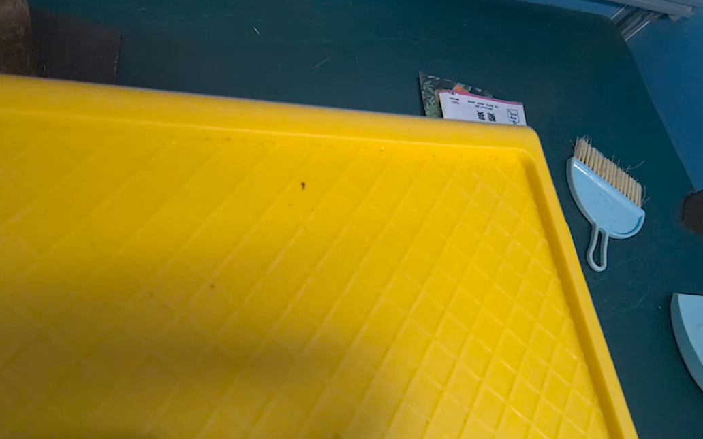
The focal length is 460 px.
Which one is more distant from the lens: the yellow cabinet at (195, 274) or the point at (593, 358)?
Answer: The point at (593, 358) is more distant.
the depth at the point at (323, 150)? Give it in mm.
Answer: It's about 139 mm away.
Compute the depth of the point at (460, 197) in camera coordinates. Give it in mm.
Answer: 154 mm.
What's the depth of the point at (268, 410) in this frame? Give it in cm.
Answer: The camera is 10.9 cm from the point at (268, 410).
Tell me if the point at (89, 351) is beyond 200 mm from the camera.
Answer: no
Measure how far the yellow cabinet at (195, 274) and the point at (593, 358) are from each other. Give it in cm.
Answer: approx 12.5 cm
